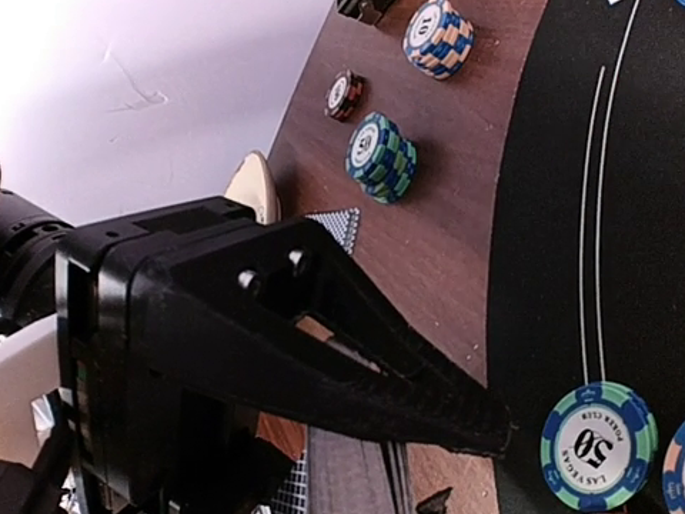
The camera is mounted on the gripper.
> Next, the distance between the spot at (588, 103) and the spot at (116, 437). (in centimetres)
18.9
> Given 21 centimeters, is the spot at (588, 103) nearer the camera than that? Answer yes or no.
yes
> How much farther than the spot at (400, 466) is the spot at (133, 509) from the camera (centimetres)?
4.0
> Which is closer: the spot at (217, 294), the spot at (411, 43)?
spot at (217, 294)
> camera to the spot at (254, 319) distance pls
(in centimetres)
9.1
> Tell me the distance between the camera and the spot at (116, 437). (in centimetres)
10.0
